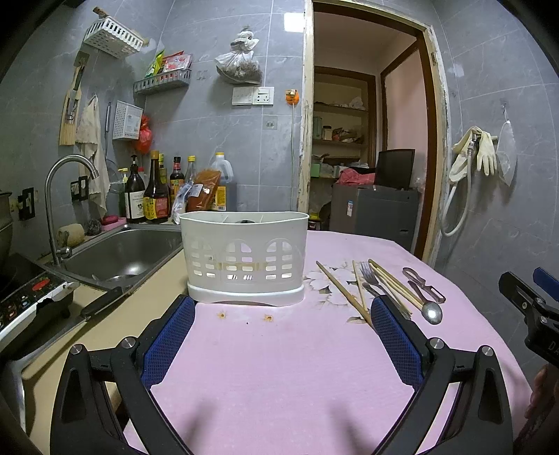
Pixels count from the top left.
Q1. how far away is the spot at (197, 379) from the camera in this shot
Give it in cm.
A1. 16.5

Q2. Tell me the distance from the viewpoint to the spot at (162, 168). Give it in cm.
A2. 73.1

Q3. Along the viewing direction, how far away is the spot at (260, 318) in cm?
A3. 27.2

